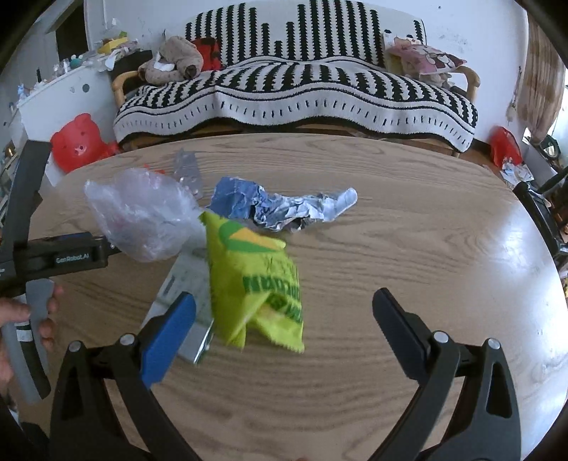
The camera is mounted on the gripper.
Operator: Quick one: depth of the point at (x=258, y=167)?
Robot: It's about 10.7 inches away.
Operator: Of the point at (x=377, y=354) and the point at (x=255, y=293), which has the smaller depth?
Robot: The point at (x=255, y=293) is the nearer one.
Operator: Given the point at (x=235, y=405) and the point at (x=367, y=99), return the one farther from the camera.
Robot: The point at (x=367, y=99).
